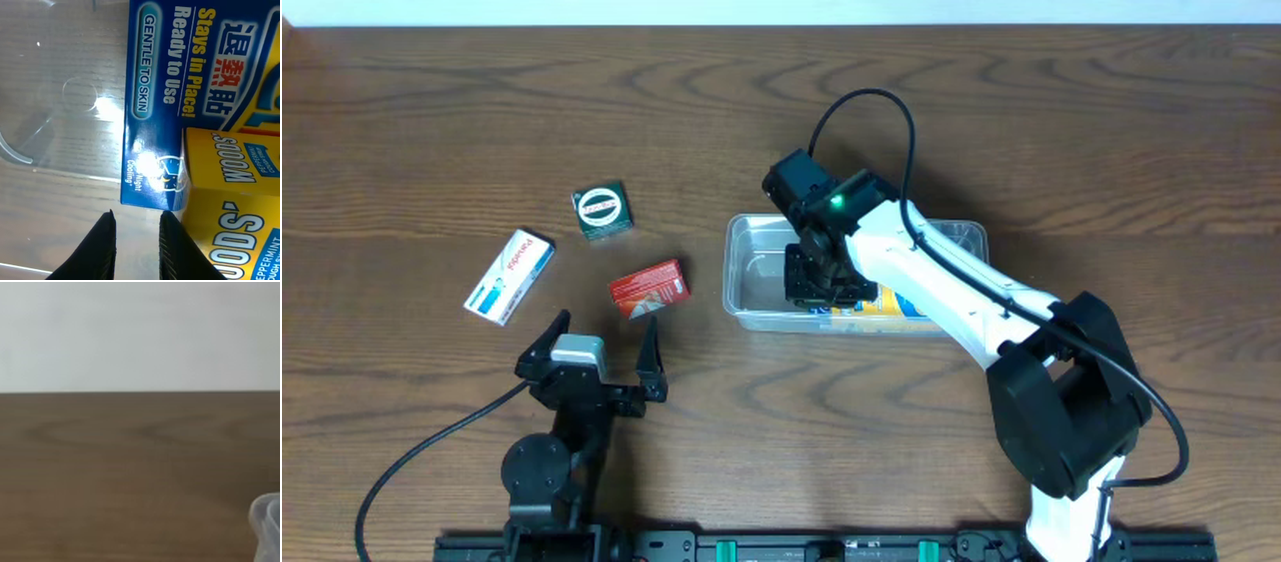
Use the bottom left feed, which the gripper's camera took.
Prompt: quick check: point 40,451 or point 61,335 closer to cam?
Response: That would be point 40,451.

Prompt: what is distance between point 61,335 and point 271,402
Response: Somewhere around 25.7 centimeters.

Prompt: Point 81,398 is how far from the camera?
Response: I'd say 61.0 centimeters.

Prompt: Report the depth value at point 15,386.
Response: It's about 60.5 centimeters away.

